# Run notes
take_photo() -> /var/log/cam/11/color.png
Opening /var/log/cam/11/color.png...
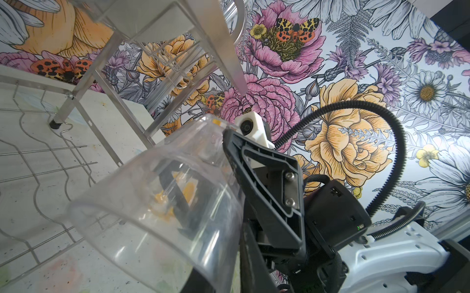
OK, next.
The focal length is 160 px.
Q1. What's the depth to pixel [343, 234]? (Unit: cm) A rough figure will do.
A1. 18

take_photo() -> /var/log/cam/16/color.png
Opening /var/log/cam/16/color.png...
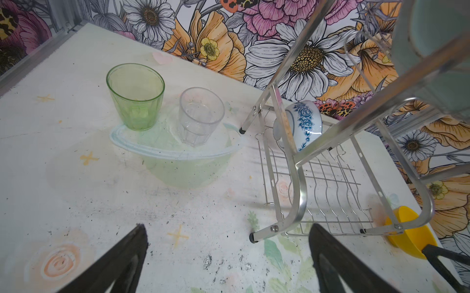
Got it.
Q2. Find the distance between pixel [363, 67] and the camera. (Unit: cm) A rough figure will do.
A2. 52

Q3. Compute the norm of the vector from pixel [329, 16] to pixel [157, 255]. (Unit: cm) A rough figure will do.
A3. 61

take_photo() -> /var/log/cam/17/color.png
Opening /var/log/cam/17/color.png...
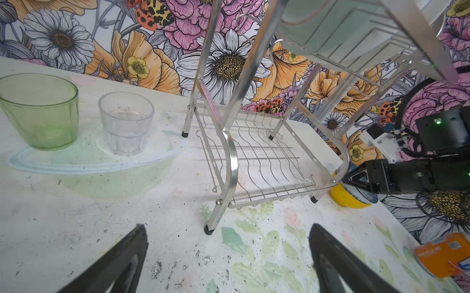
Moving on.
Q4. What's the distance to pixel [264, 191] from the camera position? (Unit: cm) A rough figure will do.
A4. 40

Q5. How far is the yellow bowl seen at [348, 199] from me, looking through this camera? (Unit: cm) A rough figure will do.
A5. 44

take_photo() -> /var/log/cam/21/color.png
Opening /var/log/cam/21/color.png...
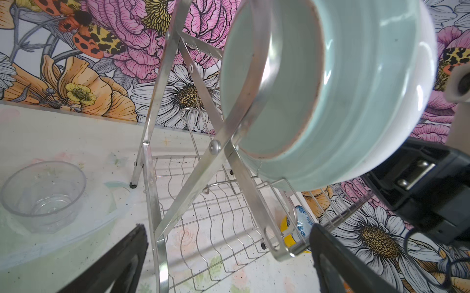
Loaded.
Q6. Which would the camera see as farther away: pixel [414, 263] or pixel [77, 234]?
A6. pixel [414, 263]

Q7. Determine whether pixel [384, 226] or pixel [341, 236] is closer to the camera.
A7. pixel [384, 226]

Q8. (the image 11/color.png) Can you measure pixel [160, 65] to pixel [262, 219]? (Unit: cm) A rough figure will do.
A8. 72

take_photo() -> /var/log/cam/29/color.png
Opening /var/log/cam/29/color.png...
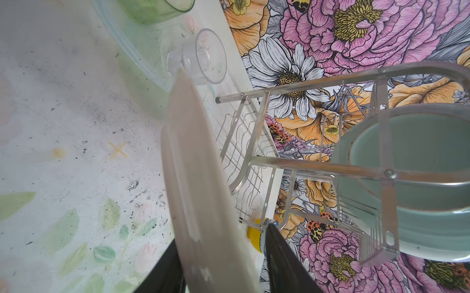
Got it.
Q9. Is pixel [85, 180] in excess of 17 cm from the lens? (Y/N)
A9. Y

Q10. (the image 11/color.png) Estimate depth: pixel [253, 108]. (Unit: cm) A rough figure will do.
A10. 67

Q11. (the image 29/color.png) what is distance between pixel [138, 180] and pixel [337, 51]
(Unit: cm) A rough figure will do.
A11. 56

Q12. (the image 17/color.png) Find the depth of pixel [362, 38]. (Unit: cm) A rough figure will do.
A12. 18

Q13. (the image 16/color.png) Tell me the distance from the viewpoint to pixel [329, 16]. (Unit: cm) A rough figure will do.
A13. 42

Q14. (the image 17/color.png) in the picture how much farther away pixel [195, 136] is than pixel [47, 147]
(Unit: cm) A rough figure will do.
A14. 18

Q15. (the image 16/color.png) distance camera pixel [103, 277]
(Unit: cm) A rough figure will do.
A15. 6

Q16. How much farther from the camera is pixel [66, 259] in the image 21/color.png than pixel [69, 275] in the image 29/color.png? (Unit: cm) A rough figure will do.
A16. 5

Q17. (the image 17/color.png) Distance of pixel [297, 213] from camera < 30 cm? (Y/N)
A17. N

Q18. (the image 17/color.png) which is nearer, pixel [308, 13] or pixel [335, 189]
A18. pixel [308, 13]

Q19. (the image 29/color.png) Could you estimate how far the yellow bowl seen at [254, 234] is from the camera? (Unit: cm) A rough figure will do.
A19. 58

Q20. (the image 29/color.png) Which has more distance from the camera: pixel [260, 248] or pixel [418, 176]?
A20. pixel [260, 248]

